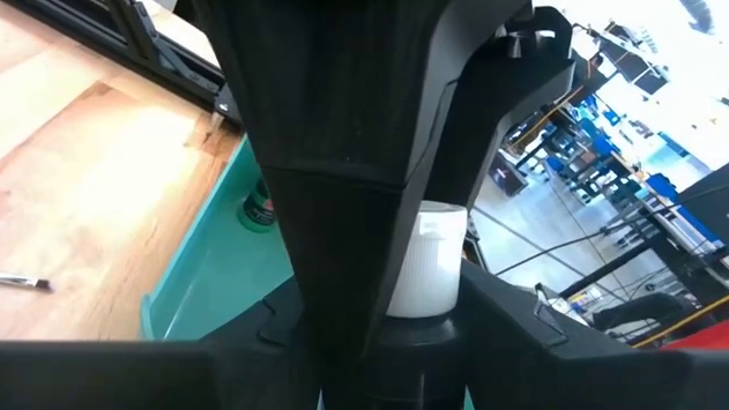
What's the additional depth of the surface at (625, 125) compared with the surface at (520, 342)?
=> 395 centimetres
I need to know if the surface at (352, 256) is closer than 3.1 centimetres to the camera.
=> No
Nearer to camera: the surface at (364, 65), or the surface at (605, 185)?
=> The surface at (364, 65)
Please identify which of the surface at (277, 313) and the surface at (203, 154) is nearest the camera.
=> The surface at (277, 313)
